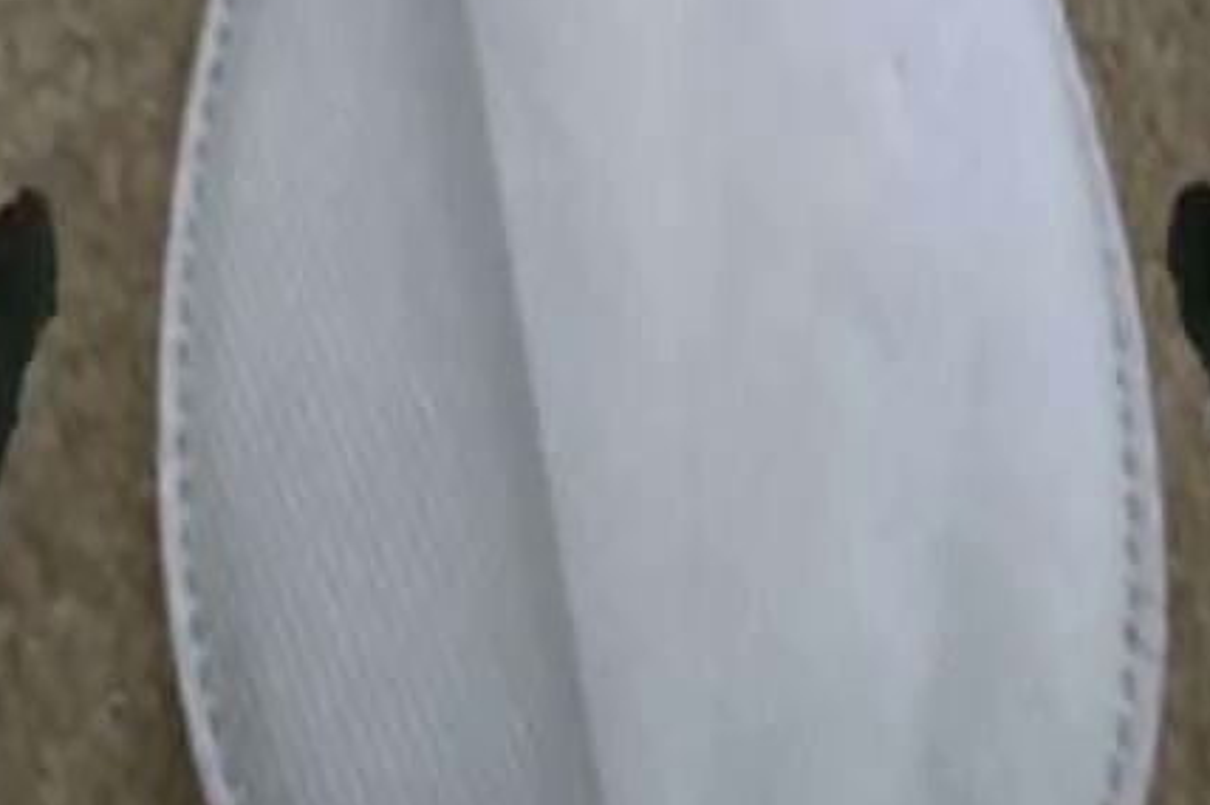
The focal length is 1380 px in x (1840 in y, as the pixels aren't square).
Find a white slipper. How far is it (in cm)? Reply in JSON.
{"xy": [662, 456], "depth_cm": 14.6}
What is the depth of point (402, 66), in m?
0.164
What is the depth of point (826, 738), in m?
0.140
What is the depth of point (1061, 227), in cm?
16.2
